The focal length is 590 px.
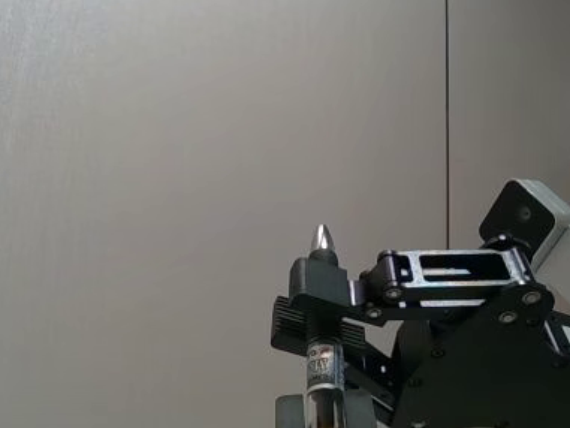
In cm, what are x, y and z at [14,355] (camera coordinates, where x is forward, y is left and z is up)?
(30.7, 14.0, -7.3)

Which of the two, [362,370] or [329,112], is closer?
[362,370]

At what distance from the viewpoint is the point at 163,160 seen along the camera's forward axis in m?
0.39

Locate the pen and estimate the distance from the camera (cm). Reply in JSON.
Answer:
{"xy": [323, 376], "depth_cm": 16.7}

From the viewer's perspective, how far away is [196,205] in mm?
396

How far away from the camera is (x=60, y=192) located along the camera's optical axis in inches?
13.35

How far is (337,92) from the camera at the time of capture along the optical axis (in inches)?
20.04

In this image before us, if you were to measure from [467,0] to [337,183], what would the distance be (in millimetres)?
339

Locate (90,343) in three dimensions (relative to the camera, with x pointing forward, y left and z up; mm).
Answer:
(334, 109, -73)

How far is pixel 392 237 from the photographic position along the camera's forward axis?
1.721 ft

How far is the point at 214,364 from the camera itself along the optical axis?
38.3 centimetres

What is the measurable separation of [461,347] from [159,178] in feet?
0.80

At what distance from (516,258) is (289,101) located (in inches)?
12.11

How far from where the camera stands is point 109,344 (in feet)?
1.12

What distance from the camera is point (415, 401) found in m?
0.21

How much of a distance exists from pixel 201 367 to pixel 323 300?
221 mm

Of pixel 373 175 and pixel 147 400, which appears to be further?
pixel 373 175

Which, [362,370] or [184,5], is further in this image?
[184,5]
